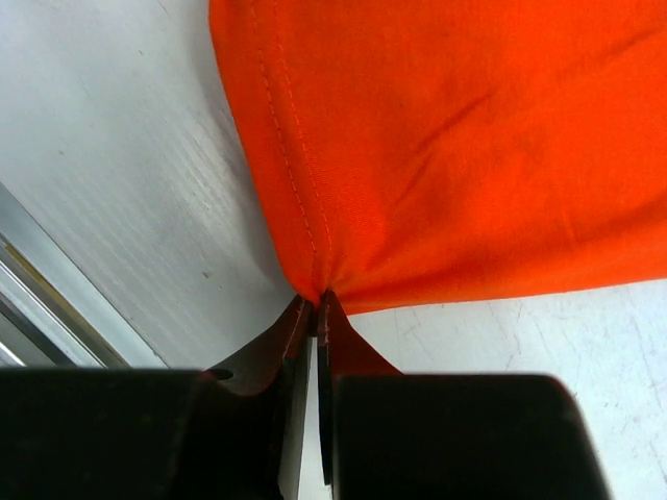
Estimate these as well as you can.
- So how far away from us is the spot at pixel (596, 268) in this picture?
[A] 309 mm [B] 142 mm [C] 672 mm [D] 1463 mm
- [B]
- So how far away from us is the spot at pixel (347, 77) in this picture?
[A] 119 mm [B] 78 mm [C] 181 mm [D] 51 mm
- [A]
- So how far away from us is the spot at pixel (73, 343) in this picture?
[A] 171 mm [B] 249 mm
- [A]
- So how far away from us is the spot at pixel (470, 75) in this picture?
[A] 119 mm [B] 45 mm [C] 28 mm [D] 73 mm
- [A]
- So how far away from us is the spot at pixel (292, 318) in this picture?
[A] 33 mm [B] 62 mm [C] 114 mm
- [C]
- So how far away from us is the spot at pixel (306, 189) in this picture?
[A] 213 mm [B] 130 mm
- [B]
